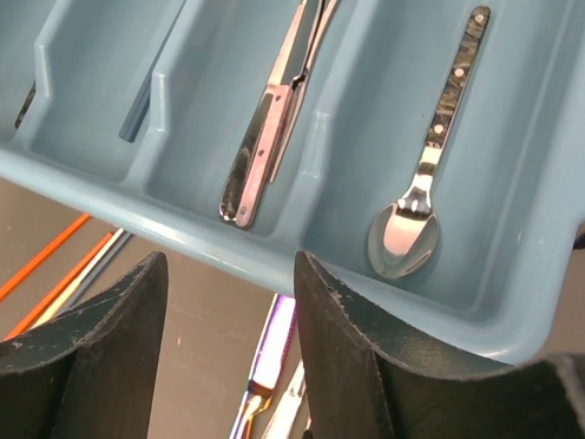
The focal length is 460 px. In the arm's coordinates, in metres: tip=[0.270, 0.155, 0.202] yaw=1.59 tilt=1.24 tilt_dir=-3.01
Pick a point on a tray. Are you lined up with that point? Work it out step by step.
Tray: pixel (59, 2)
Spot straight below the gripper: (316, 316)
Offset right in the picture ≈ -0.183 m
Offset up in the picture ≈ 0.246 m
Picture right, in the arm's axes = (cos(yaw), sin(yaw)) = (cos(1.59), sin(1.59)) = (-0.019, 1.000)
Picture up, in the arm's axes = (-sin(yaw), cos(yaw)) = (-1.000, -0.019)
Move = offset right × picture right + offset up × picture up = -0.183 × (-0.019, 1.000) + 0.246 × (-1.000, -0.019) = (-0.243, -0.188) m
Target = tip + move = (0.270, 0.155) + (-0.243, -0.188) = (0.027, -0.033) m
Length of the move = √((-0.243)² + (-0.188)²) = 0.307 m
Lined up (within 0.02 m)? 0.307 ≥ 0.02, so no
